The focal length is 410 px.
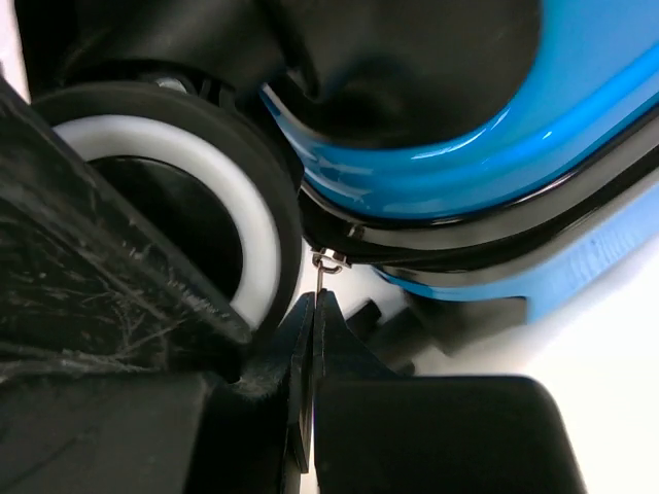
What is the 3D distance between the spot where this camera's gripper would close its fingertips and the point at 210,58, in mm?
88

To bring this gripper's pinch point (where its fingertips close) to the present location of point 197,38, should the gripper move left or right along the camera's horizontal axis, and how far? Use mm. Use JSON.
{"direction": "left", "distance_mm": 25}

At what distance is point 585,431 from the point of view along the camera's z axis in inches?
7.76

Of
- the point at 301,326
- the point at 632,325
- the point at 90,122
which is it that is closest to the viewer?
the point at 90,122

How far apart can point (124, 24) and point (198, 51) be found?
0.019 metres

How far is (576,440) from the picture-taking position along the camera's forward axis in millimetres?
197

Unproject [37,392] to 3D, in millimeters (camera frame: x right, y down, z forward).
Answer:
(-24, 12, 33)

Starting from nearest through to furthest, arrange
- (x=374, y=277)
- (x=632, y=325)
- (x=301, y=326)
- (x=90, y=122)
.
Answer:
(x=90, y=122)
(x=301, y=326)
(x=632, y=325)
(x=374, y=277)

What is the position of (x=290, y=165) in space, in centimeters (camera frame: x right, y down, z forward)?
(-1.1, -2.4, 11.4)

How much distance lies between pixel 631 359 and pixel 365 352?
185mm

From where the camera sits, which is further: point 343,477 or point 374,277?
point 374,277

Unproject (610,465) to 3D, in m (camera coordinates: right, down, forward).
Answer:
(0.130, 0.101, 0.187)

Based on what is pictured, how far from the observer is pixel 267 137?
106mm

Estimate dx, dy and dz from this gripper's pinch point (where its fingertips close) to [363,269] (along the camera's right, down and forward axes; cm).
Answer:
(2.9, -0.5, 14.4)

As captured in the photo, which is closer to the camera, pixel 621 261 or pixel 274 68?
pixel 274 68

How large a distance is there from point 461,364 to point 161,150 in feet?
0.680

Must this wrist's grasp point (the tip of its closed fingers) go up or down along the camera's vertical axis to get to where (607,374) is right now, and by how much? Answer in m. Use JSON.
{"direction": "down", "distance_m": 0.044}

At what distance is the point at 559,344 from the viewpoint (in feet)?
0.718

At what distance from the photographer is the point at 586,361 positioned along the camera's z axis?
21.0 centimetres

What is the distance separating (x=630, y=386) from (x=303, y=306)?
177 millimetres

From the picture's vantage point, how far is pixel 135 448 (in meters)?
0.030

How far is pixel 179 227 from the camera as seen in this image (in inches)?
3.40

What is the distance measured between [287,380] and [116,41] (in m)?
0.085

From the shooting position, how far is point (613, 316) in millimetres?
214

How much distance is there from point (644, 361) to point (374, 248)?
157mm

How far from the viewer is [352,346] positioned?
0.094 m

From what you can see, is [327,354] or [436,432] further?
[327,354]
